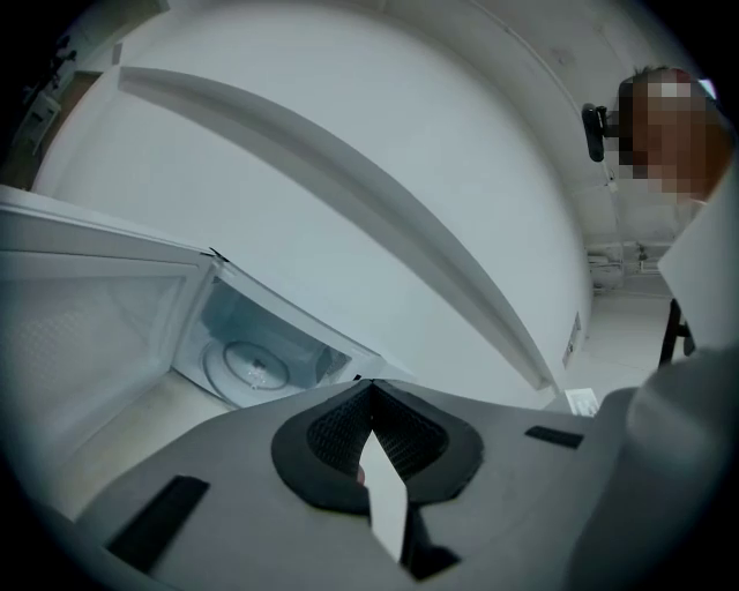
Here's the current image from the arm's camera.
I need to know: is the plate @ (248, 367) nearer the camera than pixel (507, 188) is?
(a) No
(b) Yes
b
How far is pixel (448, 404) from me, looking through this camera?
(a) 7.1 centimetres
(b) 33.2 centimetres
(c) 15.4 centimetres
a
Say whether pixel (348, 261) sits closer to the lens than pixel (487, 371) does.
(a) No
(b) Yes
b
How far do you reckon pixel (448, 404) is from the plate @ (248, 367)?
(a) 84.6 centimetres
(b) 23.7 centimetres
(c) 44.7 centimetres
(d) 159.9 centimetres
c
